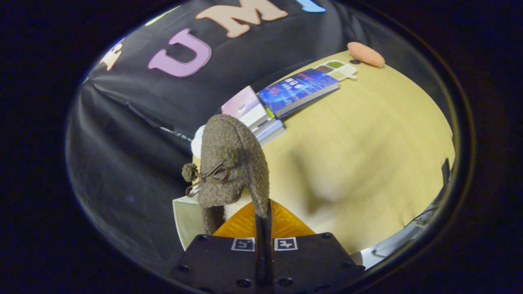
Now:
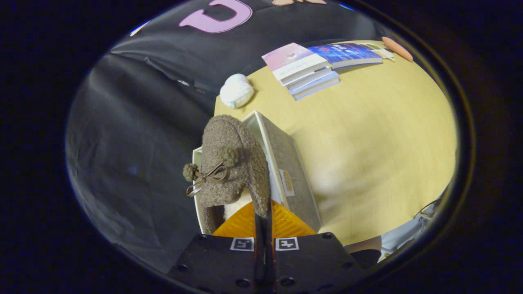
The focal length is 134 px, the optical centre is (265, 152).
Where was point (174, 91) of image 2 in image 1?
[158, 138]
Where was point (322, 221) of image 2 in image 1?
hidden
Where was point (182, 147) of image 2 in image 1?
[170, 188]
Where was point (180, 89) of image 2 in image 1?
[163, 136]
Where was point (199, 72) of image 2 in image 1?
[177, 119]
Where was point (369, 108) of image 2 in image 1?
[312, 155]
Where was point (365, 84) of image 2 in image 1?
[311, 127]
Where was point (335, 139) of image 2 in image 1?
[277, 188]
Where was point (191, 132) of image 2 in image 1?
[176, 176]
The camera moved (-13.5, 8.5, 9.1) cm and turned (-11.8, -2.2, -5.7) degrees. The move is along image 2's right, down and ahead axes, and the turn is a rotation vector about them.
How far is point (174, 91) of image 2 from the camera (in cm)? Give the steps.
Match in image 1: (158, 138)
Lens distortion: too large to triangulate
Depth ~ 52.1 cm
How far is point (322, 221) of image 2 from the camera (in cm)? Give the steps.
Match in image 1: hidden, so can't triangulate
Depth ~ 27.5 cm
